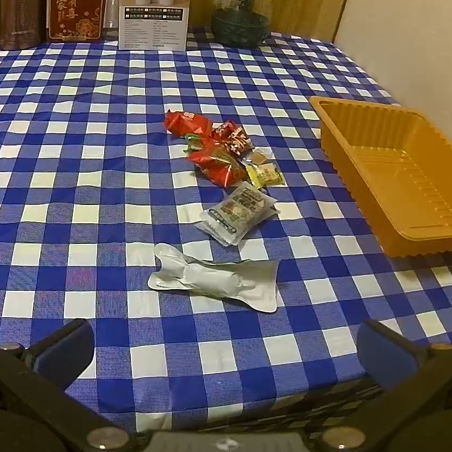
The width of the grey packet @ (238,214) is 43 millimeters.
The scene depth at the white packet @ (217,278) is 351 millimeters.
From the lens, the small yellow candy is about 482 millimeters away.
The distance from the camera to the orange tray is 372 millimeters.
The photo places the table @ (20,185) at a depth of 418 millimeters.
